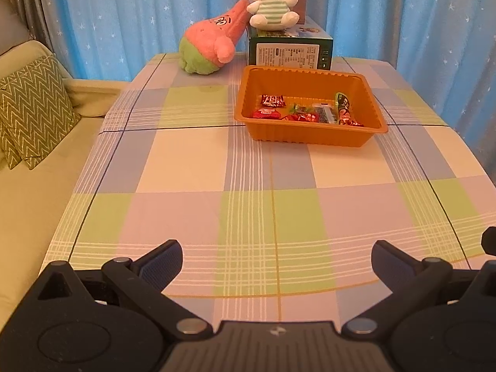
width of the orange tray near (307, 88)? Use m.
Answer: 0.271
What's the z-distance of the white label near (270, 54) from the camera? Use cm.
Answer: 65.4
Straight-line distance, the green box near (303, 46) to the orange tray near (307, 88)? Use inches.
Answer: 4.3
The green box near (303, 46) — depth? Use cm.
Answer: 64.8
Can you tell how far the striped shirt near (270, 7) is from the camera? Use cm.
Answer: 60.6
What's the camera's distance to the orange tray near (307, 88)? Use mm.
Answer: 641
